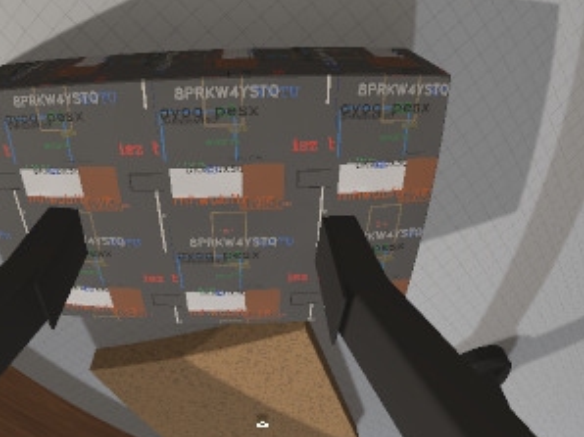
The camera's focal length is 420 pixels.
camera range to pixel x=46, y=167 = 164 millimetres
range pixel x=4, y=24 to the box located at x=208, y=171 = 144 millimetres
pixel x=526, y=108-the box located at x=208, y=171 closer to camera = the box located at x=208, y=171
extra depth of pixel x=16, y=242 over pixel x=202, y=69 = 26 millimetres
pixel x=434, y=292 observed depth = 317 millimetres
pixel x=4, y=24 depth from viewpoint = 170 millimetres
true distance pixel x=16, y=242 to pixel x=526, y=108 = 311 millimetres
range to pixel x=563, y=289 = 350 millimetres
